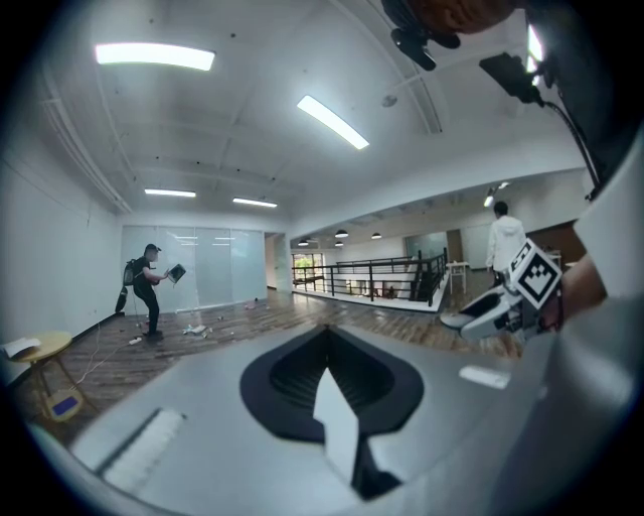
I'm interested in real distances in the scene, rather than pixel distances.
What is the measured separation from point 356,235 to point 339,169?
2264 millimetres

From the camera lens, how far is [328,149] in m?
2.92

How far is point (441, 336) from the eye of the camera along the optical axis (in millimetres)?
1490

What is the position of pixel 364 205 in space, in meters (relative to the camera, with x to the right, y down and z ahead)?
(0.917, -1.092, 3.179)

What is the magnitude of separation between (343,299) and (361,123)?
381.4 cm

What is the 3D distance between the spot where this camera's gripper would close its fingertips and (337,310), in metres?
3.15

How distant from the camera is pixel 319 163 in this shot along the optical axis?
3409mm

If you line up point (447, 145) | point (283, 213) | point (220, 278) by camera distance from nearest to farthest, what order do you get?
point (447, 145), point (220, 278), point (283, 213)

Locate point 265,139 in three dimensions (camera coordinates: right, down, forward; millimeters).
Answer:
(-1137, -2269, 2462)

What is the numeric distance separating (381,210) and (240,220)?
12.857 feet

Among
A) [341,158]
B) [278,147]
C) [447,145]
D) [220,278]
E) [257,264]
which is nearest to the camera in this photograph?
[447,145]

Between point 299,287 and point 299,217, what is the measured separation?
2.48 meters

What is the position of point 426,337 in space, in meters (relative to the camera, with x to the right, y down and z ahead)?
(1.304, 1.043, 1.565)

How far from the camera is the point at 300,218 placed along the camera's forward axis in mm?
4904

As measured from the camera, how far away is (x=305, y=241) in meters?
5.26

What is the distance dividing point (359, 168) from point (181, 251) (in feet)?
16.10

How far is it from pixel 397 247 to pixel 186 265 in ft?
19.43

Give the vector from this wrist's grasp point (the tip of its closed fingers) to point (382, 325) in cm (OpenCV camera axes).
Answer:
(92.5, 104.2, 204.2)

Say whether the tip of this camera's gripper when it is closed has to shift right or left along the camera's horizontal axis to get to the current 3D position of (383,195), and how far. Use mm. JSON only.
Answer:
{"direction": "right", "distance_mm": 1225}

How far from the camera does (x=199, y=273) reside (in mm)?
3385

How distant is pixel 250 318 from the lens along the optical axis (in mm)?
2777

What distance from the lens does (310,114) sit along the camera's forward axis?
129.7 cm

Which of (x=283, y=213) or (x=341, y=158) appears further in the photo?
(x=283, y=213)

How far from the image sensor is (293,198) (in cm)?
508.3

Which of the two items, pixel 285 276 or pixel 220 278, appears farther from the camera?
pixel 285 276

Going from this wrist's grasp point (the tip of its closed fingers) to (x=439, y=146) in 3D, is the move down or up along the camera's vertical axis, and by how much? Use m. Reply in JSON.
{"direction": "up", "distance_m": 1.975}
